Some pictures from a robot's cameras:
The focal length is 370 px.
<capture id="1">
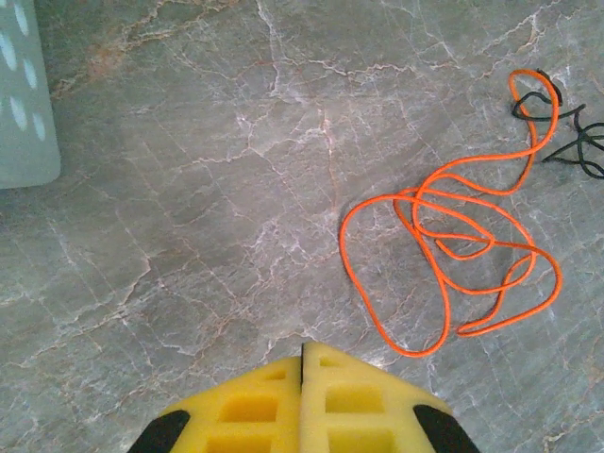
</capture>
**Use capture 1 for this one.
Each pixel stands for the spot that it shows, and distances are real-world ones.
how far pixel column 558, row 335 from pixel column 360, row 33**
0.185 metres

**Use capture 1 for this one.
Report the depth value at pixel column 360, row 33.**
0.156 metres

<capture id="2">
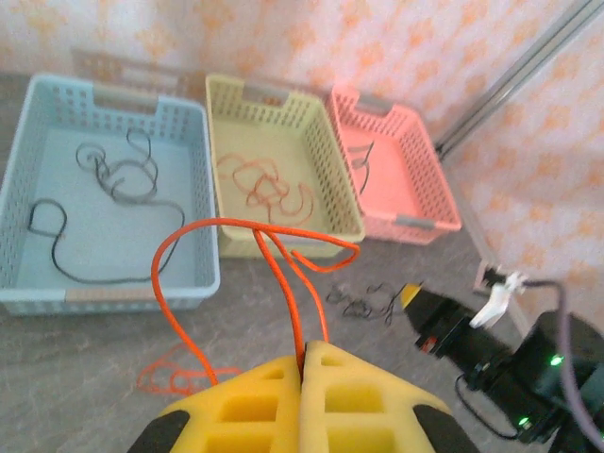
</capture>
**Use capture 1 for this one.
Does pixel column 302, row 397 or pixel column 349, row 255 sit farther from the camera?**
pixel column 349, row 255

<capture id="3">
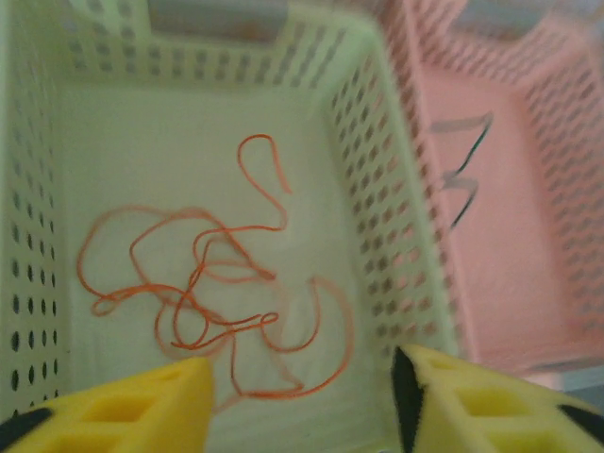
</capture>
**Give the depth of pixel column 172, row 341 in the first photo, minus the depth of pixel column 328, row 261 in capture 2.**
-0.441 metres

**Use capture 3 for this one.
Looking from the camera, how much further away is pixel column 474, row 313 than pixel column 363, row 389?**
0.050 metres

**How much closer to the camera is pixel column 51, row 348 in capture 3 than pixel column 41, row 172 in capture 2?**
0.286 metres

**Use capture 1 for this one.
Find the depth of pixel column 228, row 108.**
0.142 metres

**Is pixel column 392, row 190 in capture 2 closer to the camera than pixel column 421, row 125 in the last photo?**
no

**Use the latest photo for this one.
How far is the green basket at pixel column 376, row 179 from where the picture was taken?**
0.256 metres

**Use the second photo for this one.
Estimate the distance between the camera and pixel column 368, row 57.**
0.670 metres

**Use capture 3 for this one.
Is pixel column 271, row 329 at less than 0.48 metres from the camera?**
yes

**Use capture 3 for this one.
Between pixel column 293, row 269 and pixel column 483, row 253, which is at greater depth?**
pixel column 483, row 253

